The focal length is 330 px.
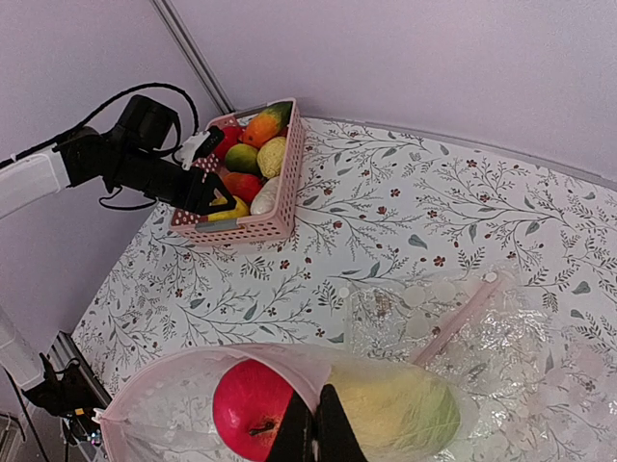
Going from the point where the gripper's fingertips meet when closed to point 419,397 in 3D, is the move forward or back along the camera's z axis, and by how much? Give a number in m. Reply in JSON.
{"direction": "forward", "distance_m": 0.114}

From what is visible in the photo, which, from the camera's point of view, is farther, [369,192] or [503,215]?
[369,192]

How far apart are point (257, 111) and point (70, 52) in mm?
431

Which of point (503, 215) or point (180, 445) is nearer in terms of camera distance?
point (180, 445)

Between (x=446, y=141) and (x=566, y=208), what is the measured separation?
0.804 ft

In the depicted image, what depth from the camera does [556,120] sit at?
0.401 m

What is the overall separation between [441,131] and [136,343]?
2.264 ft

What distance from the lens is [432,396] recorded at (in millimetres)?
213

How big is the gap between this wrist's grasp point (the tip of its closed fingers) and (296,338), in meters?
0.365

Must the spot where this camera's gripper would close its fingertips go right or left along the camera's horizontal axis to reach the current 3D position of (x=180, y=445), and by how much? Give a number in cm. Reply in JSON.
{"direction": "left", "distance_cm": 8.7}

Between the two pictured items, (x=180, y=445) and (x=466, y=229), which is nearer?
(x=180, y=445)

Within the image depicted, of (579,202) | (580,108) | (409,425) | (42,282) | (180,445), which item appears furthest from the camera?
(42,282)

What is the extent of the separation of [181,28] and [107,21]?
187 mm

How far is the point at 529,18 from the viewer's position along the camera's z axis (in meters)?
0.306

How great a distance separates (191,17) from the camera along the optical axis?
2.012 ft

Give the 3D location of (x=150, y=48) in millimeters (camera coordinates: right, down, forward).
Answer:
(-371, -422, 624)

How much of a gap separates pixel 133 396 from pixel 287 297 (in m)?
0.330

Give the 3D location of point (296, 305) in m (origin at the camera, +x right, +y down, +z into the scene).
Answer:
(-0.020, 0.111, 0.471)

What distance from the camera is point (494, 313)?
1.205ft

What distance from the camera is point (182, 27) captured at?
64.4 centimetres

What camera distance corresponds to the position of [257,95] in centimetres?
75.8

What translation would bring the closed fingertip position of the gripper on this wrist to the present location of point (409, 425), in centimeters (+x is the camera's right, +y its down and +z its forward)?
(7.1, 9.1, 11.0)

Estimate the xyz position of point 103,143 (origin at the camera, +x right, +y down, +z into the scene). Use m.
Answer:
(-0.253, -0.105, 0.340)

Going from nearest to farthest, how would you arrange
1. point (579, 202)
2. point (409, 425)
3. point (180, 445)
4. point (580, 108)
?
point (180, 445) < point (409, 425) < point (580, 108) < point (579, 202)

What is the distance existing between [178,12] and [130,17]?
117mm

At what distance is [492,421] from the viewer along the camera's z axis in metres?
0.300

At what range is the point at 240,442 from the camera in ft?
0.577
